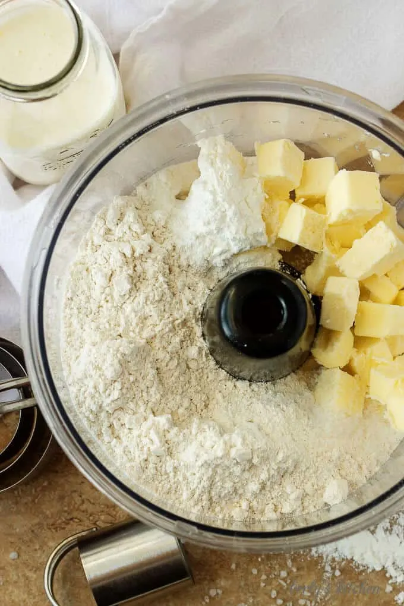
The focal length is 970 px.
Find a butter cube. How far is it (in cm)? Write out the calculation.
Location: (353, 197)
Endpoints: (328, 214), (378, 179)
Size in the image = √((378 - 328)² + (214 - 179)²) = 61 px
True size ≈ 2.6 cm
Distance from the camera = focal length × true size / size in the image = 970 × 2.6 / 61 = 41.3 cm
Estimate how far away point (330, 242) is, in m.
0.43
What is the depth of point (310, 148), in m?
0.45
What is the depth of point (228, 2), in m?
0.46
